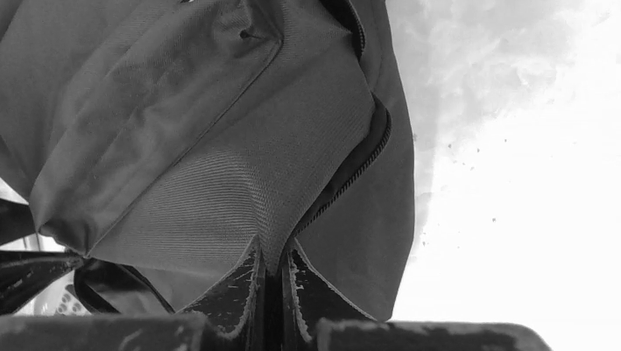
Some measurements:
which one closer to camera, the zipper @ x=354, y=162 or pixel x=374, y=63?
That would be the zipper @ x=354, y=162.
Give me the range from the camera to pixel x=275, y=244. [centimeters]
Somewhere near 12.4 cm.
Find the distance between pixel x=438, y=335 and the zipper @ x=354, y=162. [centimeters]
roughly 12.9 cm
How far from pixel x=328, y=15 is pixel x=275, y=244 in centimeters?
Estimated: 13.8 cm.
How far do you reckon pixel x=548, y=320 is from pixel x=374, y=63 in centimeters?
Best guess: 23.1 cm.
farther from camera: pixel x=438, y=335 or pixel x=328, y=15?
Pixel x=328, y=15 is more distant.
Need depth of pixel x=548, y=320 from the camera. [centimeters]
About 28.5 cm.
